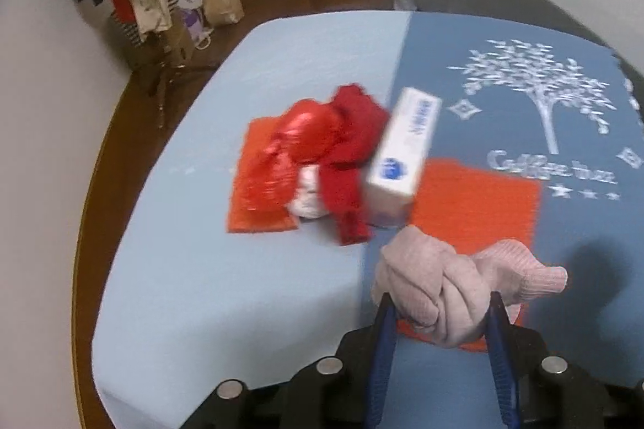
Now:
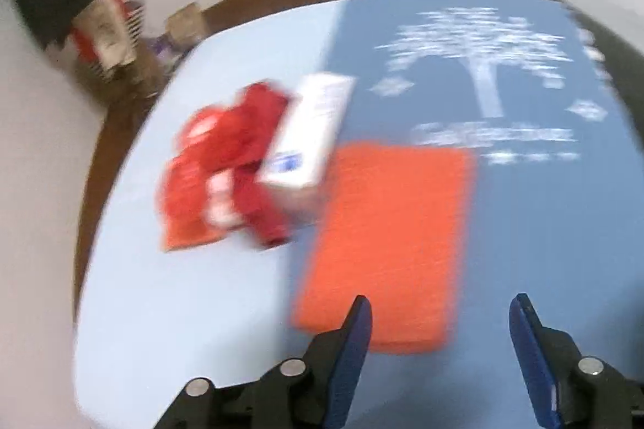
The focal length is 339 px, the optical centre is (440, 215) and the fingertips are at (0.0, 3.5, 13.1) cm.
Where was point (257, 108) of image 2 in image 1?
[349, 110]
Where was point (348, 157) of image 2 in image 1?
[434, 172]
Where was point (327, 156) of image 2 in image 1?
[421, 169]
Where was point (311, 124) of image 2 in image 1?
[411, 136]
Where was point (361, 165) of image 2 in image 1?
[446, 181]
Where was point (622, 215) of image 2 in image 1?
out of view
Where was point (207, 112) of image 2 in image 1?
[302, 107]
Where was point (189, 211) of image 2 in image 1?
[274, 199]
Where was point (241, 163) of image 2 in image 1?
[331, 161]
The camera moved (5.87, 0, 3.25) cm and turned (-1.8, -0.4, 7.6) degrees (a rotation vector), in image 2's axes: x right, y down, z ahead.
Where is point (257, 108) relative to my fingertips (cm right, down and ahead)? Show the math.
Match in image 1: (349, 110)
Lens distortion: too large to triangulate
Depth: about 21.3 cm
Right of the camera: about -13.4 cm
Down from the camera: about -7.8 cm
From the fingertips = (right, down, depth) - fingertips = (-13.4, -7.8, 21.3) - (0.0, 3.5, 13.1) = (-13.4, -11.3, 8.2) cm
Is that point where the fingertips would close? no
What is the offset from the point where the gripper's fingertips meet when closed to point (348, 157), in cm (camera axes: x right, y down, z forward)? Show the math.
Match in image 1: (434, 172)
Lens distortion: small
Without the rotation = (434, 172) rotated by (1.8, 0.4, -7.6) degrees = (430, 162)
Parallax in x = 430 - 348 = 82 px
Pixels from centre = 430 - 440 = -10 px
Depth = (focal length * move right - pixels from centre * move ahead) / parallax = (339 * 5.87 - (-10) * 3.25) / 82 = (1989.93 - (-32.5)) / 82 = 2022.43 / 82 = 24.7 cm
Right of the camera: about -6.9 cm
Down from the camera: about -4.3 cm
From the fingertips = (right, down, depth) - fingertips = (-6.9, -4.3, 24.7) - (0.0, 3.5, 13.1) = (-6.9, -7.8, 11.6) cm
Is that point where the fingertips would close? no
